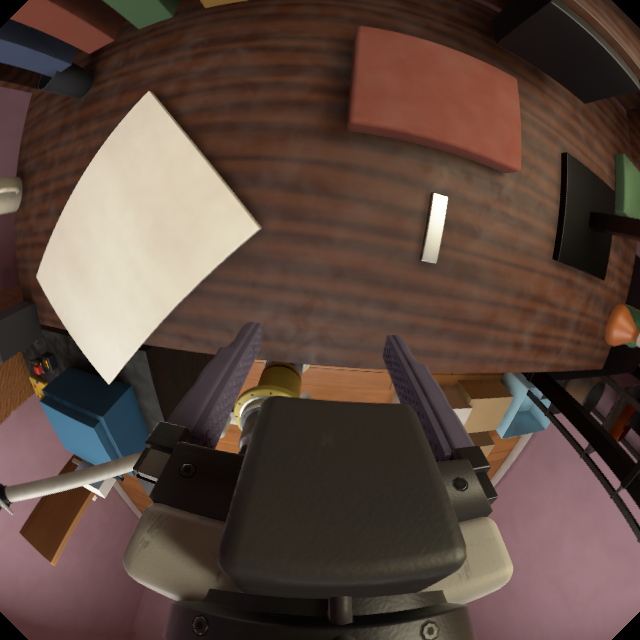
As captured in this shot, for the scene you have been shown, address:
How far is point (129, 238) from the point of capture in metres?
0.270

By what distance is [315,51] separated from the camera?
0.644 feet

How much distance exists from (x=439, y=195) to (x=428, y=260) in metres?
0.080

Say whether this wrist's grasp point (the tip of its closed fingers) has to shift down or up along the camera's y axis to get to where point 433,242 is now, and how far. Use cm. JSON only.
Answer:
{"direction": "up", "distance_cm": 10.5}

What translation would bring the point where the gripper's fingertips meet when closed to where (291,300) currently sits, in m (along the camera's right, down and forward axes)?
(-0.037, -0.037, 0.146)

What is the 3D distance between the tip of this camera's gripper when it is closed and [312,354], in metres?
0.176

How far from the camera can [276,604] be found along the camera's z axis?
2.1 centimetres

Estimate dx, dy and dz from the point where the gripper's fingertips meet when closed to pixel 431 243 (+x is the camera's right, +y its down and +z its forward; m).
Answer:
(0.129, -0.103, 0.110)

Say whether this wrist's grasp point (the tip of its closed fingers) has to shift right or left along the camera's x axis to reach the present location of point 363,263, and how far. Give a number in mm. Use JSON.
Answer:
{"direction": "right", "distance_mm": 49}

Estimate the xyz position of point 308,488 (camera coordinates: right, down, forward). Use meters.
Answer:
(-0.002, 0.023, 0.030)

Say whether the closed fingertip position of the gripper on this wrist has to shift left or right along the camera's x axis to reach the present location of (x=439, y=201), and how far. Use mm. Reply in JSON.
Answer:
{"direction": "right", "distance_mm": 137}

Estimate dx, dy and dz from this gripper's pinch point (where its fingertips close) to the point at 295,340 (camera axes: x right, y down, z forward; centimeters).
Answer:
(-3.4, 1.3, 16.5)

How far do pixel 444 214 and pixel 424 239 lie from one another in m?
0.040

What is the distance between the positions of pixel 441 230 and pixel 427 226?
1.9 cm

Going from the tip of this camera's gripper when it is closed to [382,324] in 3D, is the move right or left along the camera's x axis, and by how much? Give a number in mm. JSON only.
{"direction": "right", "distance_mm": 77}

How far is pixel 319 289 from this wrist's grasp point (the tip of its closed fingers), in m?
0.149

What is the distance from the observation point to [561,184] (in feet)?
0.777

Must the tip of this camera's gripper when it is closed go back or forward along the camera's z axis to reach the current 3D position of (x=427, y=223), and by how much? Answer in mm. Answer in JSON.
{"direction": "forward", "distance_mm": 104}

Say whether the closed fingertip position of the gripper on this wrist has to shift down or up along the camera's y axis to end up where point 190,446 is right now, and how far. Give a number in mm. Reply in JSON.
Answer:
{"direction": "down", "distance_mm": 19}

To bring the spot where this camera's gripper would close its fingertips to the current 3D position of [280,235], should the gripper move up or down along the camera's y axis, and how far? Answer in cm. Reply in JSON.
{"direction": "up", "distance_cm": 11.0}
